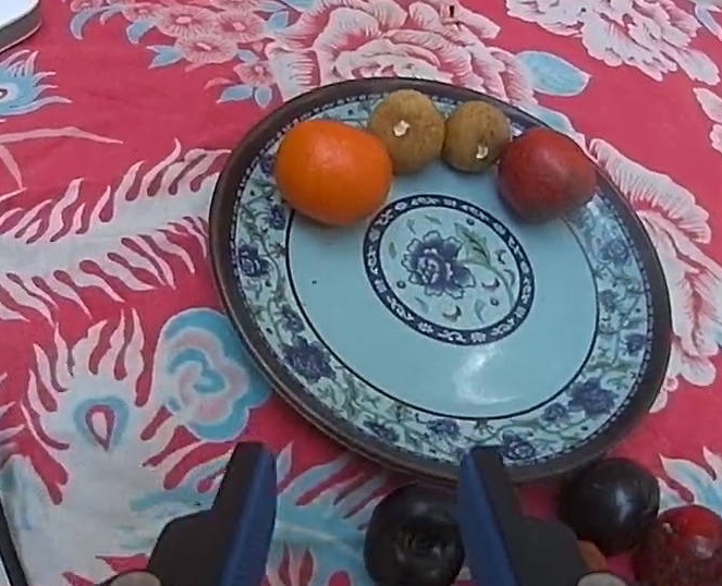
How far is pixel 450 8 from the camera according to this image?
0.964 ft

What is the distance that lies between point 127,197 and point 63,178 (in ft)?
0.080

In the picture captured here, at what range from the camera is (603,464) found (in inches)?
6.37

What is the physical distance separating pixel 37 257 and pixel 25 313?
0.019 metres

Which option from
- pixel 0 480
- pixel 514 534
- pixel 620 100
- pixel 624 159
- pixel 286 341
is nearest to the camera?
pixel 514 534

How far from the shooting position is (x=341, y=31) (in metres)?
0.267

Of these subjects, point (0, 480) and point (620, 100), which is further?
point (620, 100)

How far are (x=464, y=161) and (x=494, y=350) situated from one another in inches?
2.66

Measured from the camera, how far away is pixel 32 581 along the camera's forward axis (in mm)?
133

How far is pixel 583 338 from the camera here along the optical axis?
0.205 metres

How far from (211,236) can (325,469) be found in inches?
2.72

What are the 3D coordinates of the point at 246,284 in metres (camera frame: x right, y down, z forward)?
(-0.031, -0.002, 0.180)

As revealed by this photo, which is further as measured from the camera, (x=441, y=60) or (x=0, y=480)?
(x=441, y=60)

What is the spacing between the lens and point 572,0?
13.32 inches

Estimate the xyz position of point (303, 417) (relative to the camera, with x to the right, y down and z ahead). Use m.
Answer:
(-0.015, 0.033, 0.172)

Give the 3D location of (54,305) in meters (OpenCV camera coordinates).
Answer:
(-0.085, 0.003, 0.172)

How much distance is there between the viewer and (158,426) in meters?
0.161

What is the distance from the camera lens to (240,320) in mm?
168

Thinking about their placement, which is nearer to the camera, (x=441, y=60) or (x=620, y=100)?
(x=441, y=60)

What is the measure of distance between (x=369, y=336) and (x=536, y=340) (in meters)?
0.053

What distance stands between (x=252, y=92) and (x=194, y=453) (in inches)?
5.35

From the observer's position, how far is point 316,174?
0.186 m

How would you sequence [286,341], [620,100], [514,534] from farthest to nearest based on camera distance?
[620,100]
[286,341]
[514,534]
